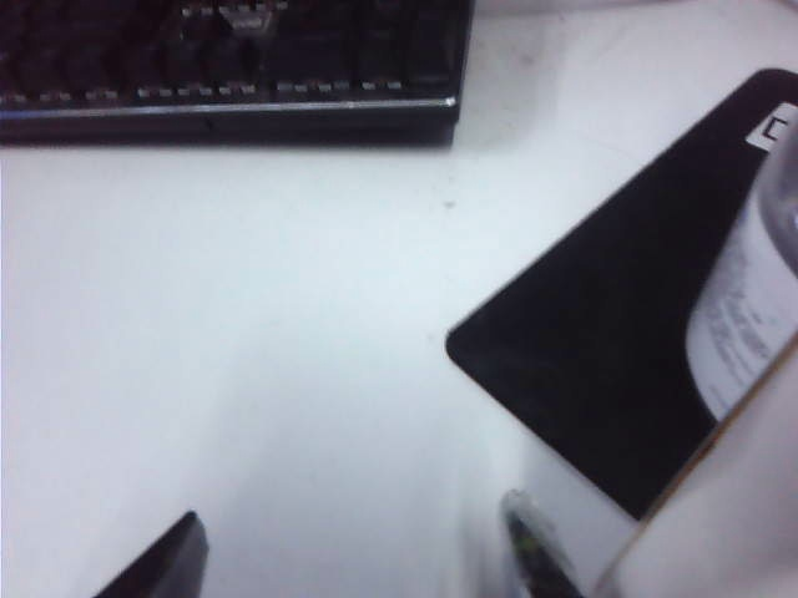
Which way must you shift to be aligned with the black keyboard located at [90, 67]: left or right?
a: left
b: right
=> a: left
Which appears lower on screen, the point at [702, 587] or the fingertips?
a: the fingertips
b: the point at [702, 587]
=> b: the point at [702, 587]
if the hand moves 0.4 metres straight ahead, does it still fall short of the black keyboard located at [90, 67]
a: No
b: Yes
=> a: No
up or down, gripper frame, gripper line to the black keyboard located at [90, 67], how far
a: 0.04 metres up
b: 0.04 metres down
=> a: 0.04 metres up
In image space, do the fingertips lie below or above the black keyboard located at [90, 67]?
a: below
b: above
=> a: below
